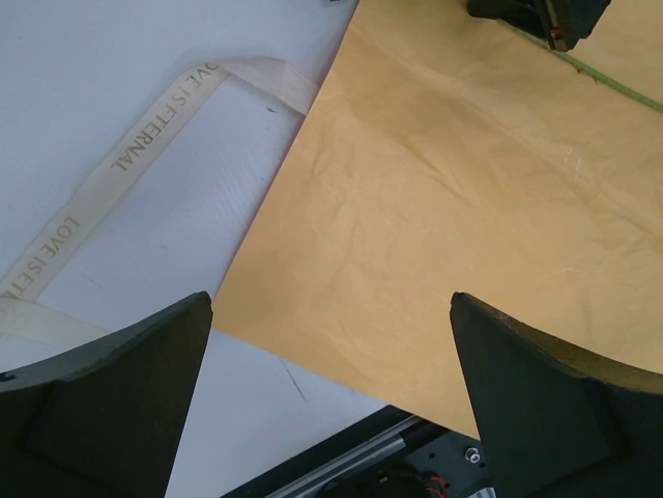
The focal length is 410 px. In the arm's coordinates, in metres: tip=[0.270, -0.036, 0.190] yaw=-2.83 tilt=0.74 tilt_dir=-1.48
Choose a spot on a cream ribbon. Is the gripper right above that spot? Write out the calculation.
Cream ribbon: at (26, 321)
Going straight down, the gripper lands at: (291, 241)
Error right in the image ≈ -0.191 m
Error up in the image ≈ -0.053 m
Image right, in the arm's axes = (cos(yaw), sin(yaw)) = (cos(-2.83), sin(-2.83)) = (-0.952, -0.307)
Image up, in the arm's axes = (-sin(yaw), cos(yaw)) = (0.307, -0.952)
Move = error right · image right + error up · image up = -0.191 · (-0.952, -0.307) + (-0.053) · (0.307, -0.952) = (0.166, 0.109) m
Goal = tip + move = (0.270, -0.036) + (0.166, 0.109) = (0.436, 0.073) m
Length of the move = √(0.166² + 0.109²) = 0.199 m
Lined up (within 0.02 m)? 0.199 ≥ 0.02, so no
